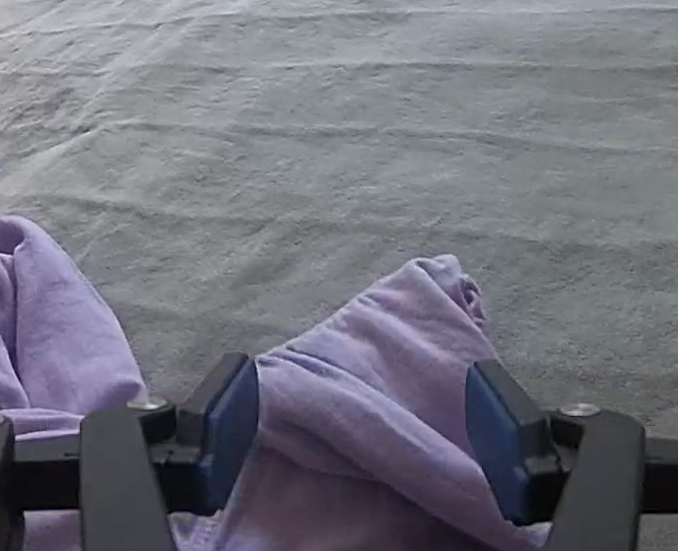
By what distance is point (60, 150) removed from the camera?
37.6cm

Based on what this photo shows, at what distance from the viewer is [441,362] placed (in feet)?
0.57

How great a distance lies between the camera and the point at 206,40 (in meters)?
0.43

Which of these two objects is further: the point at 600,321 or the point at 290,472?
the point at 600,321

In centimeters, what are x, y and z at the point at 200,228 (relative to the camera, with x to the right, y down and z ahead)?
(-5.7, -1.9, 30.9)

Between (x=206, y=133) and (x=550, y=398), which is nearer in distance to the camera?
(x=550, y=398)

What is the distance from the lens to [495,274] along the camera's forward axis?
25.5 cm

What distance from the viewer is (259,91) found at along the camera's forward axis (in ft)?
1.24

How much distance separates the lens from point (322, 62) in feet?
1.27

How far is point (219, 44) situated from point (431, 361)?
30.8 centimetres

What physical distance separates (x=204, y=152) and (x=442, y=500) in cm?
24.3

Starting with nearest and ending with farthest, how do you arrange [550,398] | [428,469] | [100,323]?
1. [428,469]
2. [550,398]
3. [100,323]

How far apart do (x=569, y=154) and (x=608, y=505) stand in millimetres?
242

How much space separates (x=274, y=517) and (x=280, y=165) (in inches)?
7.70

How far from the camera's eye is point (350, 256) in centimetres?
27.6

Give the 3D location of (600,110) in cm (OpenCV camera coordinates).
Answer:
(11.4, -7.1, 31.0)

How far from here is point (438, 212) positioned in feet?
0.93

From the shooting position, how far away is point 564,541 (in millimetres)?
65

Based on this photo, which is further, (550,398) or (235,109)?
(235,109)

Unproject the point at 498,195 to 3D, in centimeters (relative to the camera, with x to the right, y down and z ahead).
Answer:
(6.1, -3.0, 28.4)

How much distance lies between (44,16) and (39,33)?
3.8 cm

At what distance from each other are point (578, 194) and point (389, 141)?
88 mm

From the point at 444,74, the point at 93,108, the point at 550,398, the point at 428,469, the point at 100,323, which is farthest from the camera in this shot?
the point at 93,108
